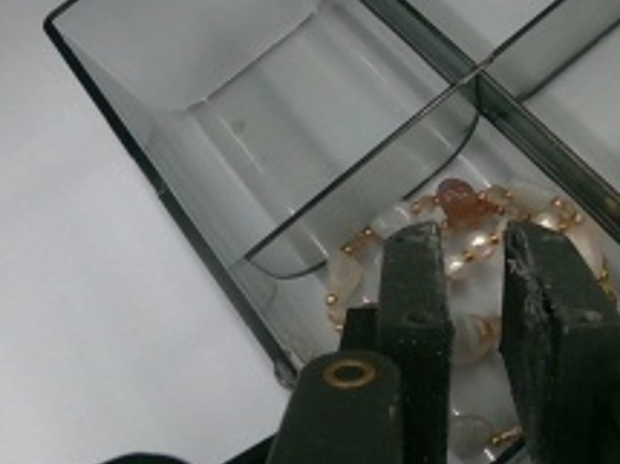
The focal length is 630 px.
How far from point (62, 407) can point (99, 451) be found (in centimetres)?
1.5

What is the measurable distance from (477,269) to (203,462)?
75mm

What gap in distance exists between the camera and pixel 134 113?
0.181m

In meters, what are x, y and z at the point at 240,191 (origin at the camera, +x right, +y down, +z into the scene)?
(-0.016, -0.010, 0.159)

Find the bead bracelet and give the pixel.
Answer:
(459, 203)

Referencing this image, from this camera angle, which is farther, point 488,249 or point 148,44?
point 148,44

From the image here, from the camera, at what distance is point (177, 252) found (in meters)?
0.161

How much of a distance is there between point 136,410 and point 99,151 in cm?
7.2

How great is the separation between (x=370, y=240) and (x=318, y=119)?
0.129 ft

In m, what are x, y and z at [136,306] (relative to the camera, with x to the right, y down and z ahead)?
(-0.040, 0.018, 0.160)

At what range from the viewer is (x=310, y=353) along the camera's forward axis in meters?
0.133

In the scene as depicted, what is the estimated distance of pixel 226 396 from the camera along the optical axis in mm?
143

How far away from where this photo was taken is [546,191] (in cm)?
12.7

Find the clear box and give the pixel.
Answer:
(165, 188)

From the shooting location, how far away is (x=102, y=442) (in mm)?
151

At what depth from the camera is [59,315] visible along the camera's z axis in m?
0.167

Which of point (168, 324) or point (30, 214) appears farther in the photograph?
point (30, 214)

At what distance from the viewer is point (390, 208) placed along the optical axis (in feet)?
0.458

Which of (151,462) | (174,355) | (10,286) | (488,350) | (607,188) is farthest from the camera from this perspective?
(10,286)
